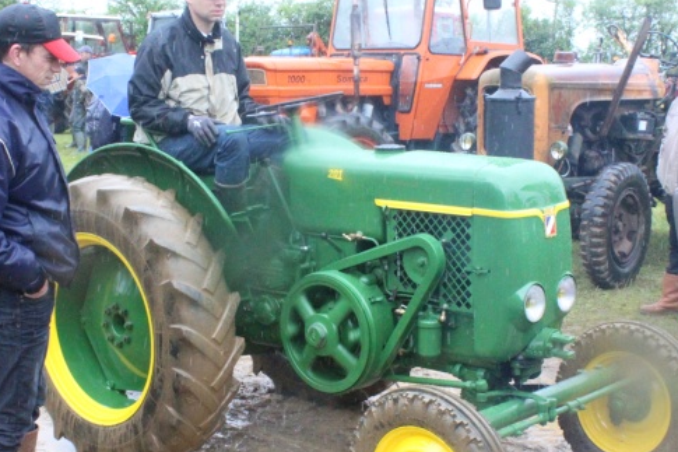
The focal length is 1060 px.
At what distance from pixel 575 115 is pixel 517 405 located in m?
6.03

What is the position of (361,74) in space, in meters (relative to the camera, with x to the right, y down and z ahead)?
(0.21, -1.41, 10.01)

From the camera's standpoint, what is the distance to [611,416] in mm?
4485

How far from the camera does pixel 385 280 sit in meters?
4.21

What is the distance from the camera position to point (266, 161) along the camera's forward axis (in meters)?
4.56

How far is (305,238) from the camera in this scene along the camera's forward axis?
14.9ft

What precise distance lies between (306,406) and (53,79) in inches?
94.3

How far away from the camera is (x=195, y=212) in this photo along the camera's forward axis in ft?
15.0

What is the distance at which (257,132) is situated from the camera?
4.50 meters

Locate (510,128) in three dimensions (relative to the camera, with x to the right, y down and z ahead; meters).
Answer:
(1.31, -0.74, 8.18)

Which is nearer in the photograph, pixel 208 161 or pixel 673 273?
pixel 208 161

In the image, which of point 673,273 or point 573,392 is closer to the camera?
point 573,392

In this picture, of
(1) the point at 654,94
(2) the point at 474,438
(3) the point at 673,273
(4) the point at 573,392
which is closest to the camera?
(2) the point at 474,438

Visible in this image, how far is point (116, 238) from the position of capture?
4.46 m

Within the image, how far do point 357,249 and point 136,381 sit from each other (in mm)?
1273

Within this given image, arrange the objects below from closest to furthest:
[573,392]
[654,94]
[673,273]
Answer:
[573,392] → [673,273] → [654,94]

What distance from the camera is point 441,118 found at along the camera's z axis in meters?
10.3

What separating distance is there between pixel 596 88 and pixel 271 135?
558 centimetres

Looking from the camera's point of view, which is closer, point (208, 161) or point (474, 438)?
point (474, 438)

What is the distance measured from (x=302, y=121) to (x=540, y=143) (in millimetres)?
4496

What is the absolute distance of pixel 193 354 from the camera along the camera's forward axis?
4170 mm

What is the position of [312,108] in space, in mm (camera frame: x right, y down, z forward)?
(-148, -650, 5933)

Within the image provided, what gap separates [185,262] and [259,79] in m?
5.89
